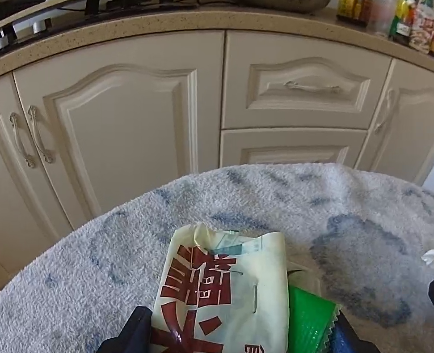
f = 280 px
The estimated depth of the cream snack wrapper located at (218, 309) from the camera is 9.4 cm.
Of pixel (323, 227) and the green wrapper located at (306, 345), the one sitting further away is pixel (323, 227).
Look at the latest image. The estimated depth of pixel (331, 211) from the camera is 15.3 cm.
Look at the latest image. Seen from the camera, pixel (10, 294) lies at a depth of 10.5 cm.
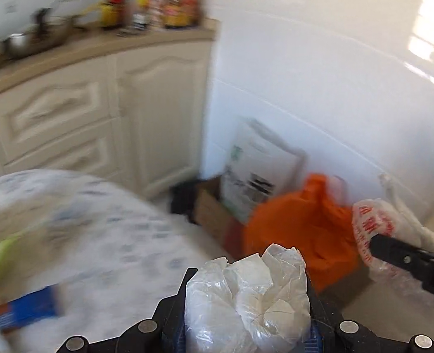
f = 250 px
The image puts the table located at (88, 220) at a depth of 26.0 cm.
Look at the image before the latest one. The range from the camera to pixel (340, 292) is 11.1 cm.
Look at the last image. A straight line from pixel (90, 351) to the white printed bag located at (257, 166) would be 74.3 cm long.
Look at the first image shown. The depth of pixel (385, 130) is 61.5 cm.
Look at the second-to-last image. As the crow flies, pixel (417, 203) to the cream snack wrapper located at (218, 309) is 16.5 cm.
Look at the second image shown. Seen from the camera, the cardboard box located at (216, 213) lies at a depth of 96.4 cm.
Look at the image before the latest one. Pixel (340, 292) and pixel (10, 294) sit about 16.6 cm from each other.
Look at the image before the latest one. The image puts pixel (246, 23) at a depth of 41.1 cm.
